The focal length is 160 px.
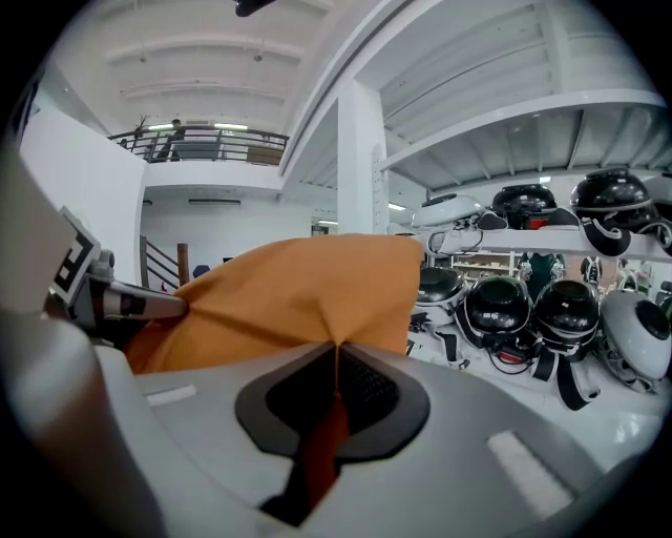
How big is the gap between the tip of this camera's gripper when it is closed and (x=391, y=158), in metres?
0.865

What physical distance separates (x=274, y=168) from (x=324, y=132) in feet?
5.762

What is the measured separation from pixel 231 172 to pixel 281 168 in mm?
905

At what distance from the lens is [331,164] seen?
232.5 centimetres

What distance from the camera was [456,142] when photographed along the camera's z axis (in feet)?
1.484

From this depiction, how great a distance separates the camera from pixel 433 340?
54.7 cm

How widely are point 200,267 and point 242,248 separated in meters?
1.066

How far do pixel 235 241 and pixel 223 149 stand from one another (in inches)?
77.66

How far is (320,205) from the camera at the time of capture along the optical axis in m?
4.424

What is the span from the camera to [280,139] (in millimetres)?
2769

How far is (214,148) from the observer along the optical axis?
6.921ft

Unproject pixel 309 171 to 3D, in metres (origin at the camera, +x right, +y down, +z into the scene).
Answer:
(-0.532, -1.637, 2.490)

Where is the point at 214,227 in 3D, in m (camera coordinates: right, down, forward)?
(-2.818, -0.873, 2.982)

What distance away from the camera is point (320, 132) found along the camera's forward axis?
4.436 feet

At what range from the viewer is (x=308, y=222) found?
170.60 inches

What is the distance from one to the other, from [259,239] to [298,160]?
2376 millimetres

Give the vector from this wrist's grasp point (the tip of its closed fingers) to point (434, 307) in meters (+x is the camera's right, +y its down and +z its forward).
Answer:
(0.410, 0.123, 0.504)

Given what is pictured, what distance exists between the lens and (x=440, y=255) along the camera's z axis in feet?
1.528

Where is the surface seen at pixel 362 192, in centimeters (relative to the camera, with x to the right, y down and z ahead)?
(12.2, -39.3, 80.0)

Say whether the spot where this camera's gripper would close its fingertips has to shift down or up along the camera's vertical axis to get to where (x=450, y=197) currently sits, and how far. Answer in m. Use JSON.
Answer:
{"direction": "up", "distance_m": 0.356}

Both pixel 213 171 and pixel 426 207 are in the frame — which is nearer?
pixel 426 207

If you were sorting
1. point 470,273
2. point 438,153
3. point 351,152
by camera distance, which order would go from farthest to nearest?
point 470,273 > point 351,152 > point 438,153

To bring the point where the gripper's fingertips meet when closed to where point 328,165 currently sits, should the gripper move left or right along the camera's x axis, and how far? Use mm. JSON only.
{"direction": "left", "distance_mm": 187}

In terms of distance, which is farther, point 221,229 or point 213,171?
point 221,229

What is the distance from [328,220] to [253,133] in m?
2.953

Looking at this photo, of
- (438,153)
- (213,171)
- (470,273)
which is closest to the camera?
(438,153)

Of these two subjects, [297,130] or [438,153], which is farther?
[297,130]
